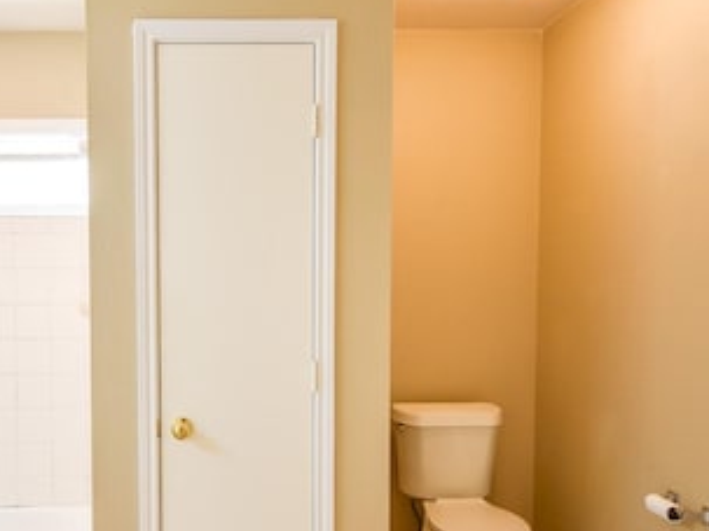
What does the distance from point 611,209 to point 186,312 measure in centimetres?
161

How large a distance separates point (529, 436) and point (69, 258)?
2.21 meters

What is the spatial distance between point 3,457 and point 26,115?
4.99 ft

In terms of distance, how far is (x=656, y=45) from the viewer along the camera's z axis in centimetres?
230

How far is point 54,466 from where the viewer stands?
7.99 ft

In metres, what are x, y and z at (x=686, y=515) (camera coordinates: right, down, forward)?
(0.96, 0.77, 2.03)

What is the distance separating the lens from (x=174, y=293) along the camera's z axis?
66.5 inches

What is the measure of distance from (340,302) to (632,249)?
1124mm

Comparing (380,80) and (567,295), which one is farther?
(567,295)

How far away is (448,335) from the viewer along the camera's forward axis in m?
2.84

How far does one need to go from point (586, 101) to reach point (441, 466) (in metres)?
1.53

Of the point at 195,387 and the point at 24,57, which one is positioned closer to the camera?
the point at 195,387

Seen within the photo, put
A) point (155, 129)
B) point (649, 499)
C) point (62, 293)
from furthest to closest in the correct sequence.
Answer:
1. point (62, 293)
2. point (649, 499)
3. point (155, 129)

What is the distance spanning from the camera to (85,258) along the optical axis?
99.1 inches

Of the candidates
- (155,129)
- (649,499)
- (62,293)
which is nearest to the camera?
(155,129)

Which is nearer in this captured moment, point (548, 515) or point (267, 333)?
point (267, 333)

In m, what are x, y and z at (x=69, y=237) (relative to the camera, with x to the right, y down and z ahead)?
(-1.27, -0.13, 2.51)

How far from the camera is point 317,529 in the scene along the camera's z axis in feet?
5.76

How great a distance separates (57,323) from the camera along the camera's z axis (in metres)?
2.48

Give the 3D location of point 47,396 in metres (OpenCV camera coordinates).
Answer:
(-1.37, 0.58, 2.45)

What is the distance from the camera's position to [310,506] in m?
1.76

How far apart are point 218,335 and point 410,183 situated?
1394 millimetres

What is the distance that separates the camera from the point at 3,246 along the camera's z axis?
244cm
